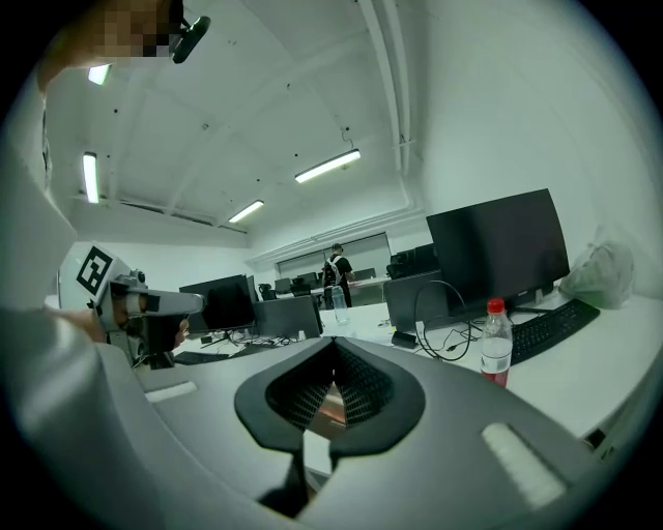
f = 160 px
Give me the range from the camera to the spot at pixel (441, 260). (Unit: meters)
Depth: 0.469 m.
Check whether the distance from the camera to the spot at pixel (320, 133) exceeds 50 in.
Yes.
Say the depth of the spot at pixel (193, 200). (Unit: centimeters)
Its depth is about 293.4 cm.
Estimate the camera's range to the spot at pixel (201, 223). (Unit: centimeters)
Estimated at 374.7 cm.
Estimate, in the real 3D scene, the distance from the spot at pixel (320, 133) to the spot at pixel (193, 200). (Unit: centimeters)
338.1 cm
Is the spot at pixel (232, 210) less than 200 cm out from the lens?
No.
